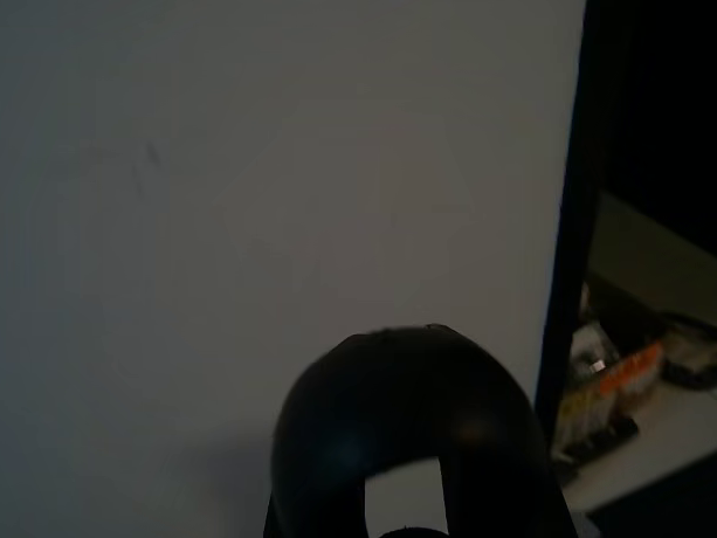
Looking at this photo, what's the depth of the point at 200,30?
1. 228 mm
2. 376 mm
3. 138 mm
1
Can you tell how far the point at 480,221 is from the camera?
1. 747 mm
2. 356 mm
2
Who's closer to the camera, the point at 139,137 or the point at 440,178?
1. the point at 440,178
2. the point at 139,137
2
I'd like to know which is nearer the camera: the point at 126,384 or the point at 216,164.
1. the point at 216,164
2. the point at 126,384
1
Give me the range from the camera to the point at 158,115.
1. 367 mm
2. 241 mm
2
